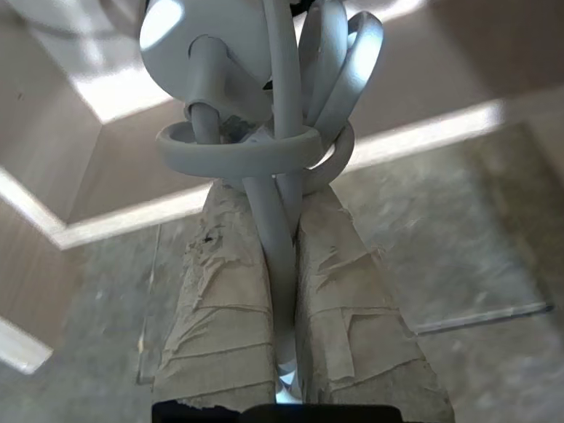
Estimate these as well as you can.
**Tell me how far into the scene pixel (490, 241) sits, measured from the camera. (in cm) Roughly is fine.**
35 cm

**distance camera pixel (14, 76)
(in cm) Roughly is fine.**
33 cm

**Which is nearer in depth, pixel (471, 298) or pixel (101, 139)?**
Pixel (471, 298)

